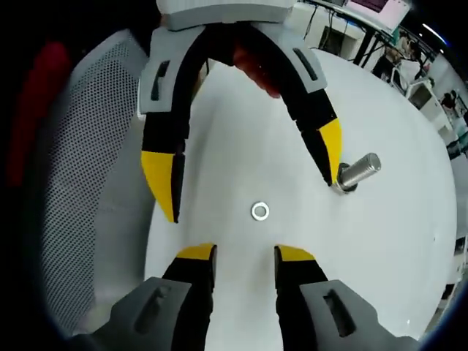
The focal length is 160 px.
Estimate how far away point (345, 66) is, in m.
0.255
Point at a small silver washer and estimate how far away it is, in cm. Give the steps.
Location: (257, 205)
Edges: (259, 202), (259, 221)
Size in the image = 221 - 202 = 19 px
Actual size ≈ 1.9 cm
Depth = focal length × actual size / size in the image = 160 × 1.9 / 19 = 16.0 cm
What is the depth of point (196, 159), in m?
0.175
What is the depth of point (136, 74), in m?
0.135
